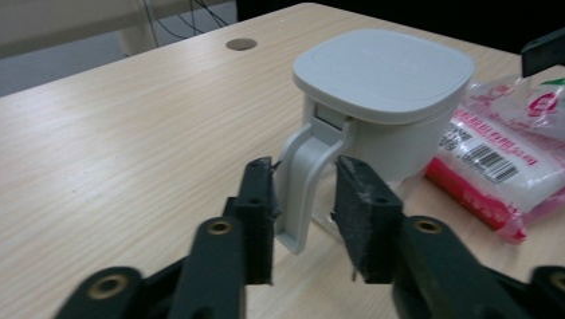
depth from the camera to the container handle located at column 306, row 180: 134 mm
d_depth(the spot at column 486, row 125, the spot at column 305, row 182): 84 mm
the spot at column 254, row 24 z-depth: 525 mm
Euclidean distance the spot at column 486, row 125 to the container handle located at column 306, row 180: 171 mm
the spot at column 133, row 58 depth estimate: 423 mm
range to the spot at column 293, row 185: 142 mm
